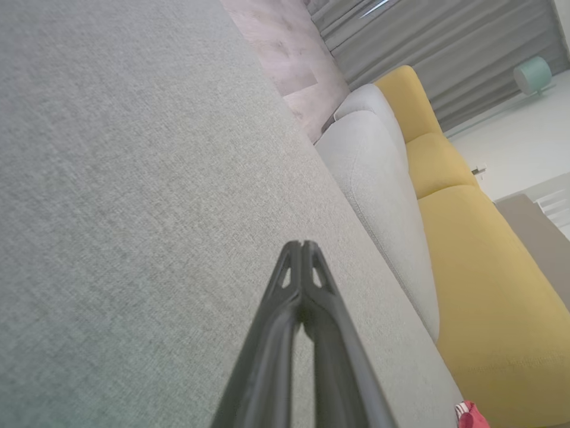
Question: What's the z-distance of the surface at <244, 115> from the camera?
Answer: Approx. 10.4 inches.

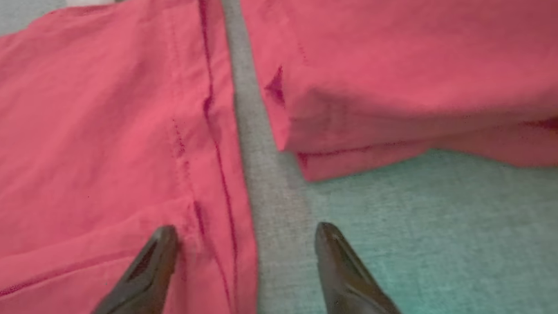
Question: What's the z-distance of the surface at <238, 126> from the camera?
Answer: Approx. 5.3 inches.

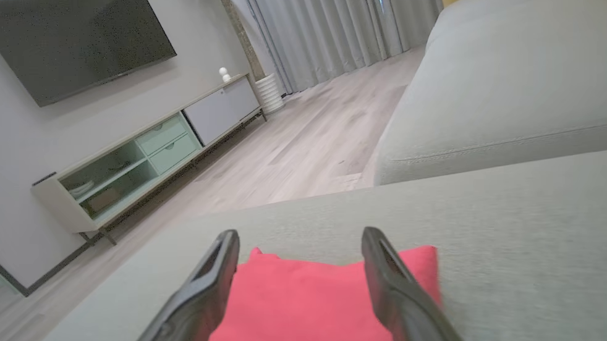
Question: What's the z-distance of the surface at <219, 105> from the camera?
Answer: Approx. 103.8 inches.

